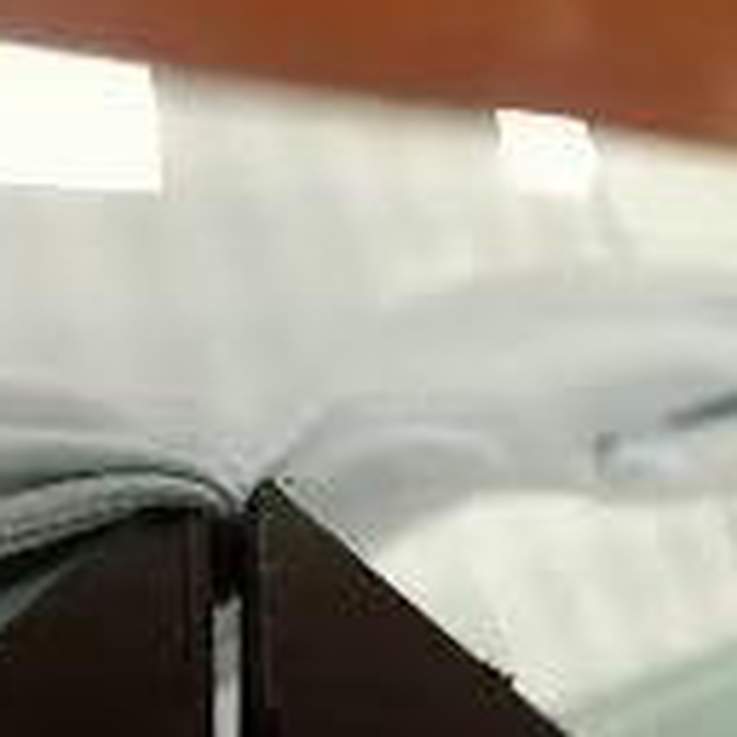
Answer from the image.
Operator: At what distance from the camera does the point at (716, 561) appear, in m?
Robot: 0.965
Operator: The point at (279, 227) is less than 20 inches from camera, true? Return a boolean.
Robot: False
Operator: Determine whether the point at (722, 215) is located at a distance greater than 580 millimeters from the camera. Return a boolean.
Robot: True
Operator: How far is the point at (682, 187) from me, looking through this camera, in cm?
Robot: 116.4
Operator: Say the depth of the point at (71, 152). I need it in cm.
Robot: 69.5
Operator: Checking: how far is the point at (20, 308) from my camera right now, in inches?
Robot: 25.1
